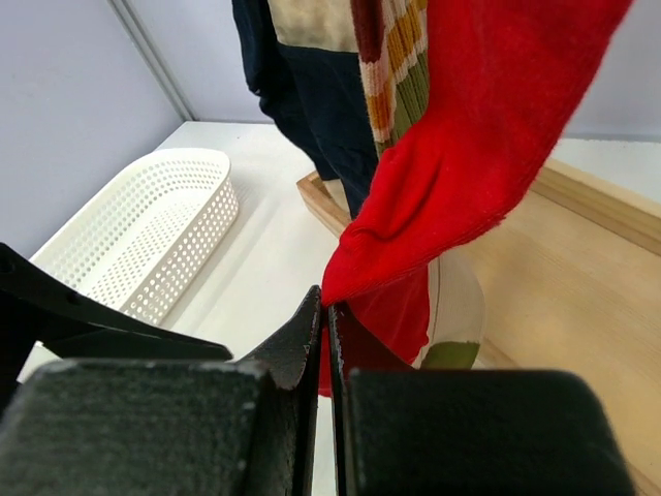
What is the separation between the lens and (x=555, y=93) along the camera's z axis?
0.091 metres

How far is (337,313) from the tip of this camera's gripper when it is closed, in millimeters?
36

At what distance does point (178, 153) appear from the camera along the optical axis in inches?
26.40

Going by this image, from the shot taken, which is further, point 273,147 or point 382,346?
point 273,147

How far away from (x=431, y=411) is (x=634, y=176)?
0.574m

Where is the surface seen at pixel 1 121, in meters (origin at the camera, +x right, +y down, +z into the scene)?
(-0.563, -0.215, 0.681)

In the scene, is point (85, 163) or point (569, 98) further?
point (85, 163)

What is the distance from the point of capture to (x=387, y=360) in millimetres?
85

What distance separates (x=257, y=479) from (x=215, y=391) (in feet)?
0.041

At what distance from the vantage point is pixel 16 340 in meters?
0.179

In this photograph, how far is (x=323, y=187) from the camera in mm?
573

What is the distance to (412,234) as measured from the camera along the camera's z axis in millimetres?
119

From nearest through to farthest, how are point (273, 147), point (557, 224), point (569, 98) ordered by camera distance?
point (569, 98) < point (557, 224) < point (273, 147)

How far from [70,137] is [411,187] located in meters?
0.862

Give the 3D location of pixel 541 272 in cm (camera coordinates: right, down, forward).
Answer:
(22.1, 2.6, 42.3)

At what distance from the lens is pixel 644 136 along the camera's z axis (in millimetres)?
524

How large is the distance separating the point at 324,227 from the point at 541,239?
27.3 cm

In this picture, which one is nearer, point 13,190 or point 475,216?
point 475,216

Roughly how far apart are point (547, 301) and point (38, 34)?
893mm

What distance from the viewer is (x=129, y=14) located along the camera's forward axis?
0.796 meters

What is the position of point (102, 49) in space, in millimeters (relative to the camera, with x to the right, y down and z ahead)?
(-452, -391, 789)

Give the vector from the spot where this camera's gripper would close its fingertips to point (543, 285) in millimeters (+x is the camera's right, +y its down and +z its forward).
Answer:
(220, 21, 262)

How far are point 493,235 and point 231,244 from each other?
36.3 cm

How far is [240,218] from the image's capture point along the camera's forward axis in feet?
2.099

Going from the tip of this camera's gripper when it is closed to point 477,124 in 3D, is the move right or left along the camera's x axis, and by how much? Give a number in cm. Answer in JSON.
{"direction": "right", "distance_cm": 4.2}

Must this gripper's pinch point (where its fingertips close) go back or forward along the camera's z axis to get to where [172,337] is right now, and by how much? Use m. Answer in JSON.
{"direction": "forward", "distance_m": 0.054}

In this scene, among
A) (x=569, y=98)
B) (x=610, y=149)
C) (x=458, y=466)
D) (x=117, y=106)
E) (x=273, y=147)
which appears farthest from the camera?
(x=117, y=106)
